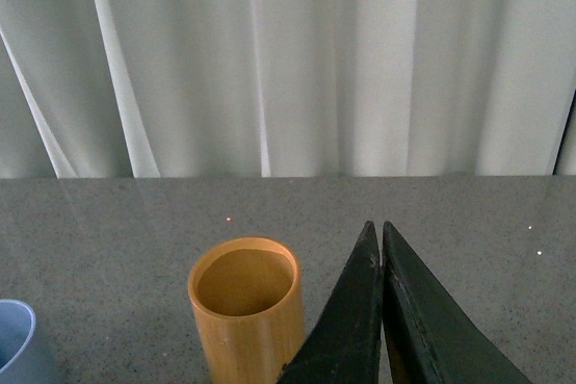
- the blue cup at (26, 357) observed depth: 28 cm
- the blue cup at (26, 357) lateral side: left
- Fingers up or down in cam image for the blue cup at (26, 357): down
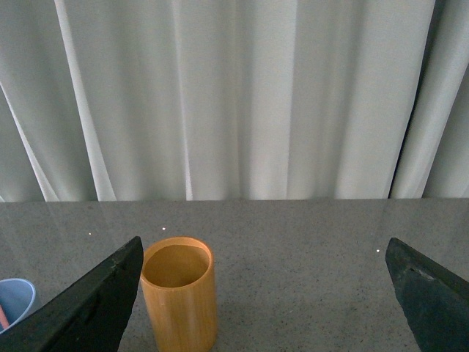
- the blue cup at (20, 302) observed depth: 34 cm
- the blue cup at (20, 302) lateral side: left
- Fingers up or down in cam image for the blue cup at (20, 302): down
